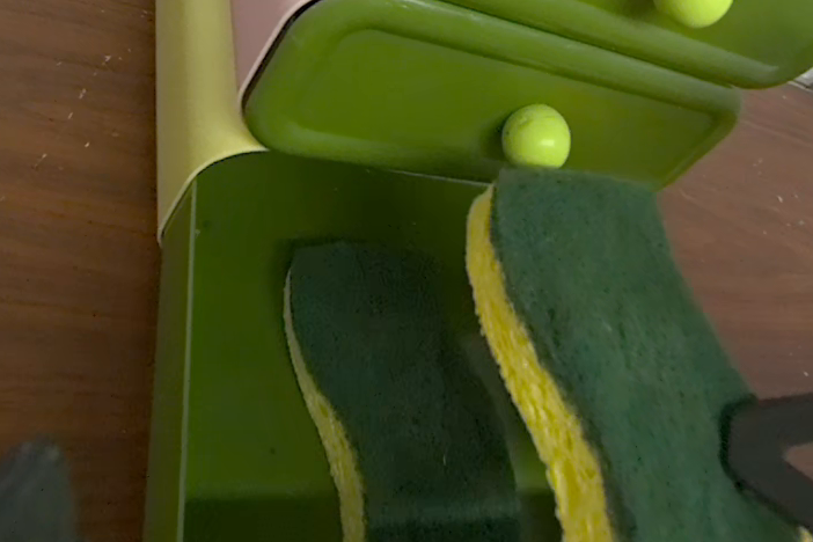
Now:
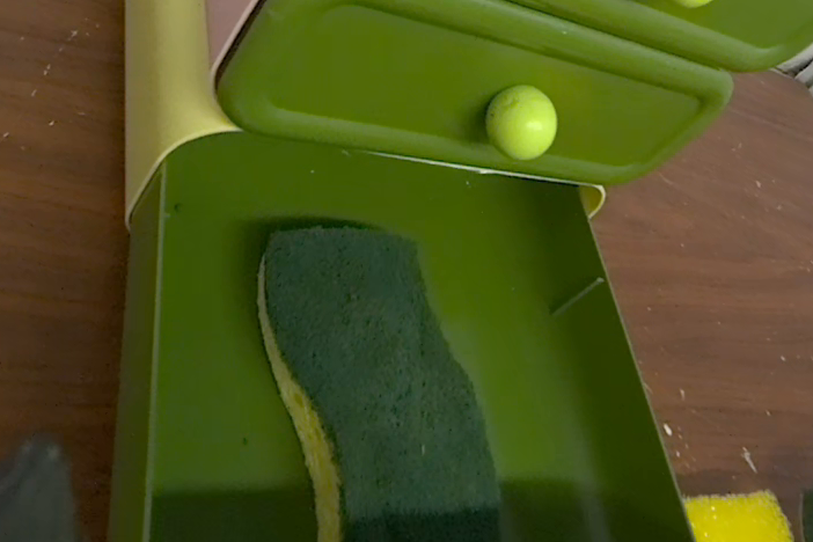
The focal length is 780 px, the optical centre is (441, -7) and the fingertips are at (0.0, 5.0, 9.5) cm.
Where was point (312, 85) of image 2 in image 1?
[333, 106]
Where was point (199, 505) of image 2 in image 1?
[230, 511]
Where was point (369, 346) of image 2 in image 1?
[390, 359]
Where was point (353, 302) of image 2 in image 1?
[375, 317]
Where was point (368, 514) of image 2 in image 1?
[391, 521]
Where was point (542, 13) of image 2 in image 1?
[554, 35]
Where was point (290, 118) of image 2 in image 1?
[313, 138]
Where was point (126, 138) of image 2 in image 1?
[158, 158]
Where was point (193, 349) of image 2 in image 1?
[223, 361]
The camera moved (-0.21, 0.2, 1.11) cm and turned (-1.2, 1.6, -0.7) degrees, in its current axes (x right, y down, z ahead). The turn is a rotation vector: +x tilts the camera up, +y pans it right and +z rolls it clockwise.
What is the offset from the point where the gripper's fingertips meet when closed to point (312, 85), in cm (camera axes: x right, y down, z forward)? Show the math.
Same point in image 1: (333, 106)
Lens distortion: small
Without the rotation = (333, 106) rotated by (1.2, -1.6, 0.7) degrees = (310, 88)
Parallax in y = 88 - 85 = 3 px, too small to triangulate
Depth by eye ≈ 23.3 cm
Right of the camera ≈ -3.9 cm
Down from the camera ≈ 2.6 cm
Offset = (right, down, depth) - fingertips = (-3.9, 2.6, 23.3) - (0.0, 5.0, 9.5) = (-3.9, -2.4, 13.8) cm
Between the fingers? no
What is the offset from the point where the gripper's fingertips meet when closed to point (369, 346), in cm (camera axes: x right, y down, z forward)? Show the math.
Same point in image 1: (390, 359)
Lens distortion: small
Without the rotation = (390, 359) rotated by (1.2, -1.6, 0.7) degrees = (364, 339)
Parallax in y = 339 - 346 = -7 px, too small to triangulate
Depth by eye ≈ 28.6 cm
Right of the camera ≈ -2.7 cm
Down from the camera ≈ 12.1 cm
Offset = (right, down, depth) - fingertips = (-2.7, 12.1, 28.6) - (0.0, 5.0, 9.5) = (-2.7, 7.1, 19.1) cm
Between the fingers? no
